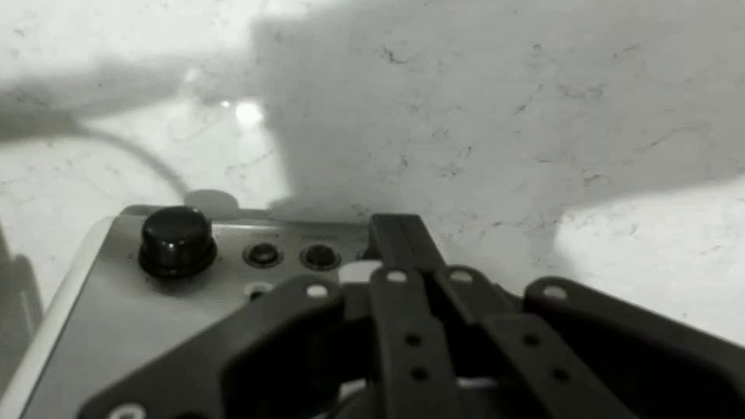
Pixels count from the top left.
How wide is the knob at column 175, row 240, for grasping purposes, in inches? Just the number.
1.1

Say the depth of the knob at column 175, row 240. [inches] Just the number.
8.1

